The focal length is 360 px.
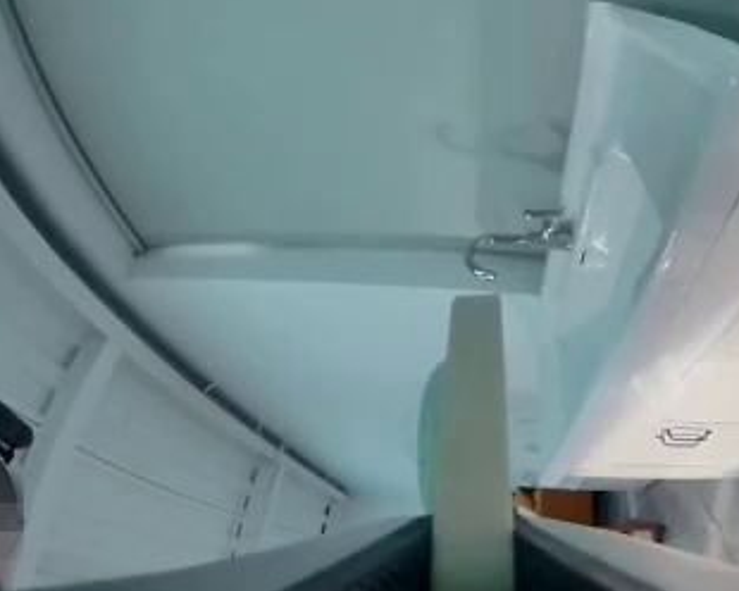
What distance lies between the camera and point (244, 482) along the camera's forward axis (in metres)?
2.892

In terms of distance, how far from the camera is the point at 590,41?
0.519 meters

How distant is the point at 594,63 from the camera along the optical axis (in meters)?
0.536

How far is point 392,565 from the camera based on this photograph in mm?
78

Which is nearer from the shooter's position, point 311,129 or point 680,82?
point 680,82

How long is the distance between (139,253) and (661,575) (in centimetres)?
204.2

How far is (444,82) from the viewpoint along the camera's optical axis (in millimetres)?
799

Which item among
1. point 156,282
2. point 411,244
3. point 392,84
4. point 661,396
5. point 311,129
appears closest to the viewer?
point 661,396

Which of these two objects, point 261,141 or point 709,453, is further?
point 261,141

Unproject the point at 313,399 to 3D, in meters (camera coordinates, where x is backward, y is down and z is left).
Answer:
(-2.105, 0.600, 0.343)

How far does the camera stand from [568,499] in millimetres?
1693

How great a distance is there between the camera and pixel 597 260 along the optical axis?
2.343 ft

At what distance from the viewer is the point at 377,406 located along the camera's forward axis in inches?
76.56

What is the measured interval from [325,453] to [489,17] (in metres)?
3.235

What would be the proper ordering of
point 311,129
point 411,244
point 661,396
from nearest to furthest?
point 661,396 < point 311,129 < point 411,244

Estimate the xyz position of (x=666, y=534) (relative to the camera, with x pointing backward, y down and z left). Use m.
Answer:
(-1.095, 1.142, -1.353)

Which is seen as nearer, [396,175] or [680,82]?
[680,82]

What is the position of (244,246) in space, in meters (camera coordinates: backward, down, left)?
(-1.475, -0.197, 0.501)

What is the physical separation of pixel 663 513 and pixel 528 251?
4.922ft

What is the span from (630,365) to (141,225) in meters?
1.865

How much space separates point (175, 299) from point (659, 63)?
71.09 inches

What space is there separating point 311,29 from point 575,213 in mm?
771

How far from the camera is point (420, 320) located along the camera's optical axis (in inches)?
49.54
